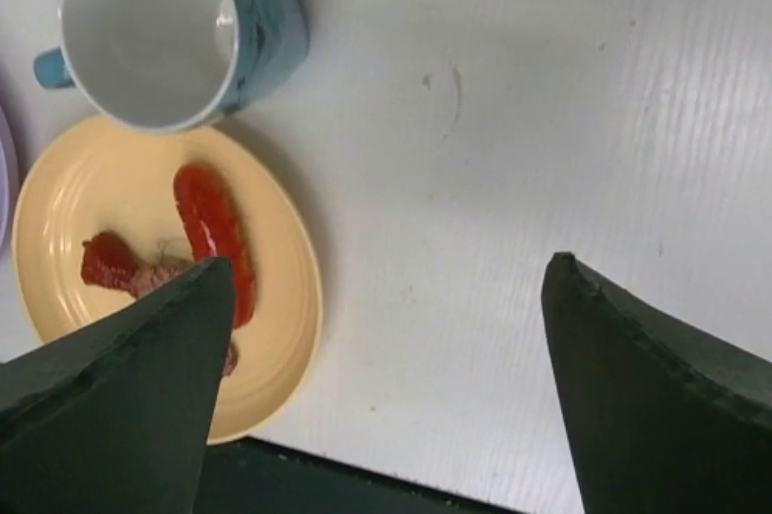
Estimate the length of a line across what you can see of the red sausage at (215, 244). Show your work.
True size: about 2.9 cm
Edges: (192, 252), (244, 235)
Apparent size = sqrt((244 - 192)^2 + (252 - 235)^2) = 55 px
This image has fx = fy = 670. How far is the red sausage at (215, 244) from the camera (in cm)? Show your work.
Depth = focal length * true size / apparent size = 670 * 2.9 / 55 = 35.3 cm
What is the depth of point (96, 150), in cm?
38.5
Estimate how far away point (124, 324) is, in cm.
10.0
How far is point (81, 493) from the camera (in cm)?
7.6
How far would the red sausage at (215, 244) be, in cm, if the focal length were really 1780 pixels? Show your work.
Depth = focal length * true size / apparent size = 1780 * 2.9 / 55 = 93.9 cm
